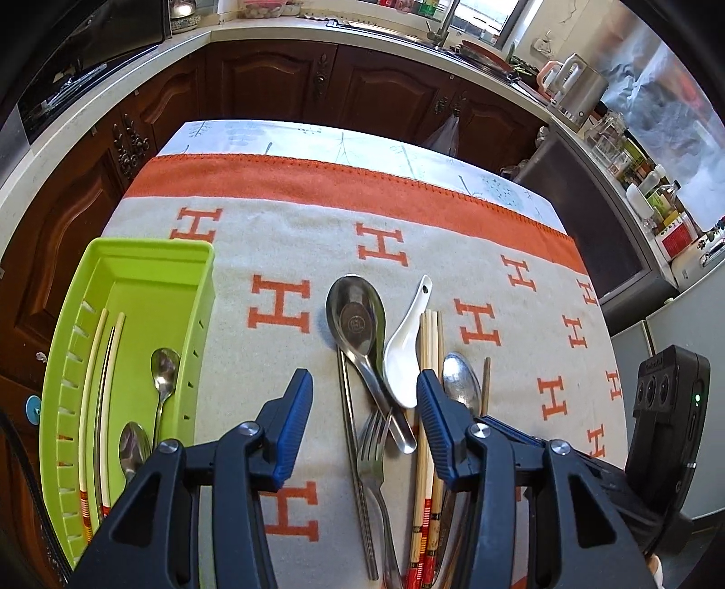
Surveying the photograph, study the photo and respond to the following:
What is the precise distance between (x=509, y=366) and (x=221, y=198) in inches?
12.78

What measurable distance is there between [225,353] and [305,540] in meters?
0.14

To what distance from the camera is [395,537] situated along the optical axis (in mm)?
147

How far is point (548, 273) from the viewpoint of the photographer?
32.0 cm

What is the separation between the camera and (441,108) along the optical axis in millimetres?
674

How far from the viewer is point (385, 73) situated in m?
0.58

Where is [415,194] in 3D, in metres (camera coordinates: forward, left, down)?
(0.307, -0.064, -0.133)

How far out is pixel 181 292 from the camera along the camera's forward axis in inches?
7.26

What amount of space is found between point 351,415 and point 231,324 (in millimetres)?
108

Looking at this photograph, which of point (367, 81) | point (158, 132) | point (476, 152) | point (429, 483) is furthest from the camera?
point (476, 152)

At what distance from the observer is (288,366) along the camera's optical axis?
0.19 metres

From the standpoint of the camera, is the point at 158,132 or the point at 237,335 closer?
the point at 237,335

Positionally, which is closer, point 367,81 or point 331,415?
point 331,415

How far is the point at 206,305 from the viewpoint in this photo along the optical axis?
0.17 metres

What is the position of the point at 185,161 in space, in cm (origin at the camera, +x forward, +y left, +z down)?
(24.7, 20.7, -17.0)

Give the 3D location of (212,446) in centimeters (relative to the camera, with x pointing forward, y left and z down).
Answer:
(7.2, 4.7, 4.5)

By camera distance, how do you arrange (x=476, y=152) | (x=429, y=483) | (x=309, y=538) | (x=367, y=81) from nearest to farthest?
1. (x=309, y=538)
2. (x=429, y=483)
3. (x=367, y=81)
4. (x=476, y=152)

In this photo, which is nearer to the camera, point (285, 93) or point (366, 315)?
point (366, 315)

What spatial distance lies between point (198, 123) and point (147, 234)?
23.2cm

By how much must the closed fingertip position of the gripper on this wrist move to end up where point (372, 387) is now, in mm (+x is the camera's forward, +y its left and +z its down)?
(57, -8, 21)

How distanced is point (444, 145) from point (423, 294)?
0.76m

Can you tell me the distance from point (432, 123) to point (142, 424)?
3.159 feet

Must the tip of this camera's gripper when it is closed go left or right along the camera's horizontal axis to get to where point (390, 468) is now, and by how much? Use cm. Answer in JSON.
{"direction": "right", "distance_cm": 2.1}

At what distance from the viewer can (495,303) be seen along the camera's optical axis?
10.39 inches

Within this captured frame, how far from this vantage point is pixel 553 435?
213 millimetres

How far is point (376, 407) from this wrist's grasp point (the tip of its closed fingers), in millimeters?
70

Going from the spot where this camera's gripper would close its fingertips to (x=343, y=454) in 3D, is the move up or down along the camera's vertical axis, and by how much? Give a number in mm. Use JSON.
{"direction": "down", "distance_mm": 65}
